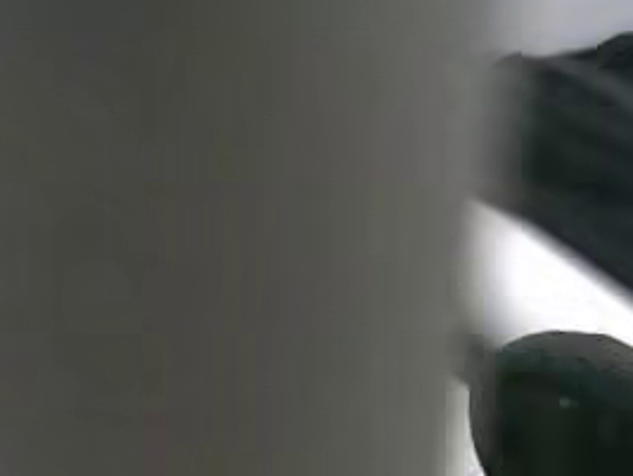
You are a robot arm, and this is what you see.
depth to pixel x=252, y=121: 0.066 m
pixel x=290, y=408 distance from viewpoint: 0.064 m
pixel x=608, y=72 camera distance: 0.460 m
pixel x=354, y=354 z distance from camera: 0.083 m
